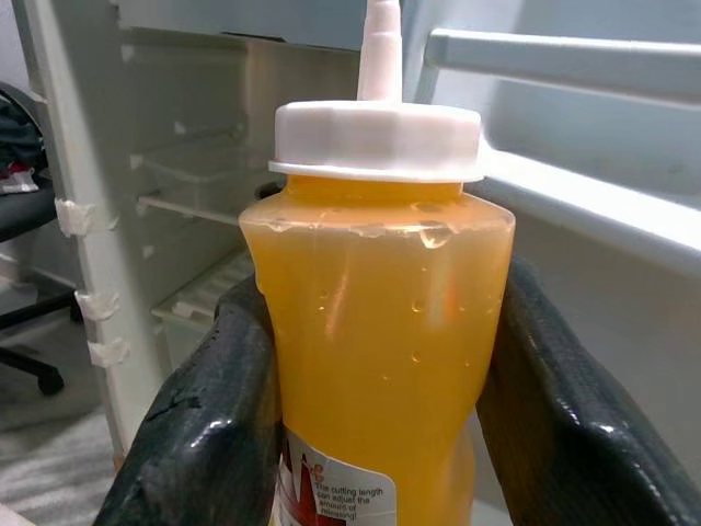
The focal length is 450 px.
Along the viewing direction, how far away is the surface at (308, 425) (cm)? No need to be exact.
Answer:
7cm
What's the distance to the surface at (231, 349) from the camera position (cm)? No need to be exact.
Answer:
6cm
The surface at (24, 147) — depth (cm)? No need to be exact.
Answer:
98cm
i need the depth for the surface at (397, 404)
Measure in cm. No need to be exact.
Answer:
7cm
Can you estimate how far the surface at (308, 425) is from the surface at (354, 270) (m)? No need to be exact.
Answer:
0.03m
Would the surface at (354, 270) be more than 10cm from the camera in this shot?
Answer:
No
